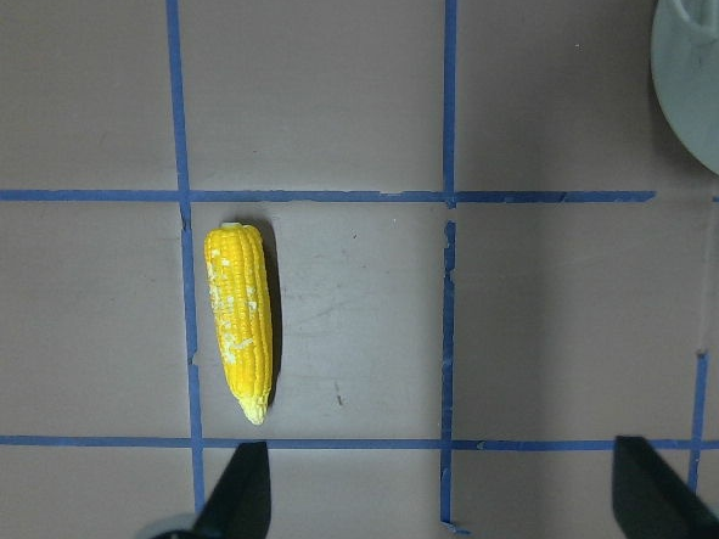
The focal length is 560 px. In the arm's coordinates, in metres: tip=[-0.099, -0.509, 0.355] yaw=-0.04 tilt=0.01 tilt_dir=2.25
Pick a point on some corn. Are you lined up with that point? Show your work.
Corn: at (239, 323)
Going straight down, the gripper lands at: (412, 272)
Gap right in the image: about -0.148 m
Gap up in the image: about -0.034 m
Image right, in the arm's axes = (cos(yaw), sin(yaw)) = (cos(-0.04), sin(-0.04)) = (0.999, -0.040)
Image up, in the arm's axes = (-sin(yaw), cos(yaw)) = (0.040, 0.999)
Move = gap right * image right + gap up * image up = -0.148 * (0.999, -0.040) + (-0.034) * (0.040, 0.999) = (-0.149, -0.028) m
Target = tip + move = (-0.099, -0.509) + (-0.149, -0.028) = (-0.248, -0.537) m
Distance to move = sqrt((-0.149)^2 + (-0.028)^2) = 0.152 m
Lined up (within 0.02 m)? 0.152 >= 0.02, so no
